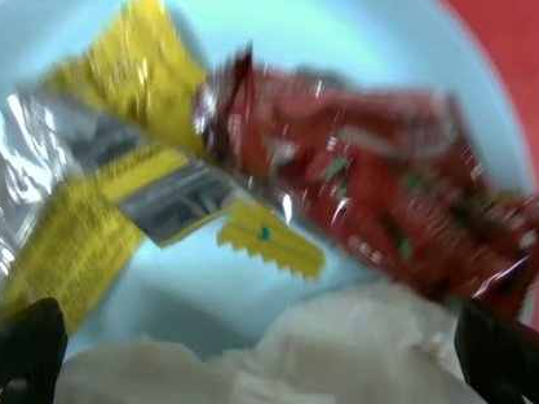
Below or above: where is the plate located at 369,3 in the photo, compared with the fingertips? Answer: Above
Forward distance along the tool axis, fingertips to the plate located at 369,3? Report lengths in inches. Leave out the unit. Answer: 3.1
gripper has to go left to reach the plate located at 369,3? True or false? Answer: False
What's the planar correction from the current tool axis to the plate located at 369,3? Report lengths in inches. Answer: right: 1.4 / up: 2.4
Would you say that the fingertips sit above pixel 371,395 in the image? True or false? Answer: True
